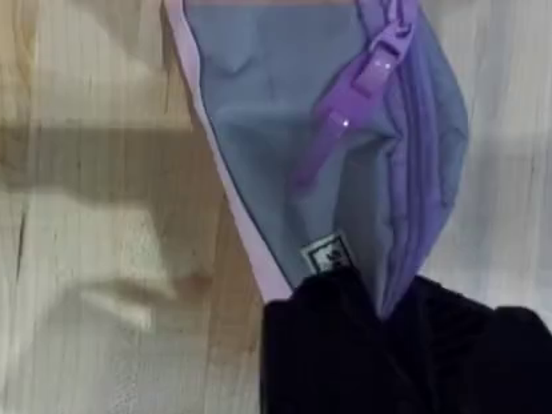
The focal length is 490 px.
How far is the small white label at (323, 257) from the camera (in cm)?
19.4
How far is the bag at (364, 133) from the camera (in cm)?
18.1
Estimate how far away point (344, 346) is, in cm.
14.3
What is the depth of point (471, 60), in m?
0.274
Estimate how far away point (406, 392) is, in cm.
12.7
